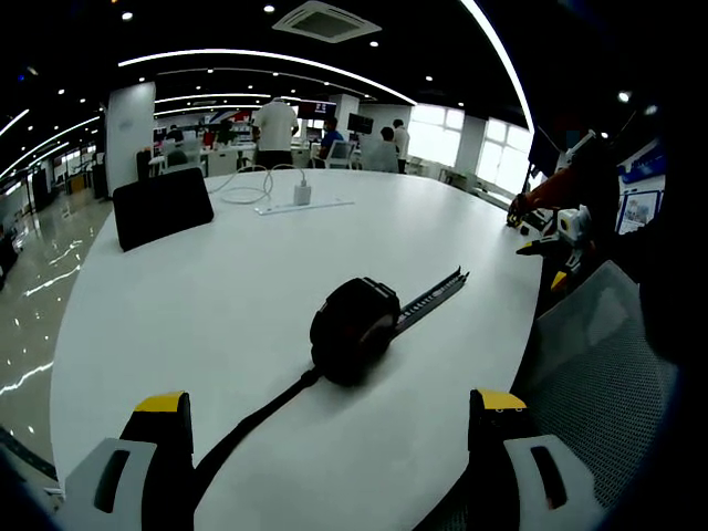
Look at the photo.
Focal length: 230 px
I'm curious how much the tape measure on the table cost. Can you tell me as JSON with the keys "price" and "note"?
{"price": null, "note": "The photo doesn't show what the tape measure cost, so I can't tell."}
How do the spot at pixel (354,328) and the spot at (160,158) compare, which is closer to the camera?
The spot at pixel (354,328).
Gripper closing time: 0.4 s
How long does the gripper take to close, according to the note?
0.4 s
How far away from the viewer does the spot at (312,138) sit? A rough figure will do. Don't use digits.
Three hundred thirty-five centimetres.
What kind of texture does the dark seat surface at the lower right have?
It has a fine mesh texture full of tiny holes.
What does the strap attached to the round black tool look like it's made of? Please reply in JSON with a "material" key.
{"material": "fabric or woven cord"}
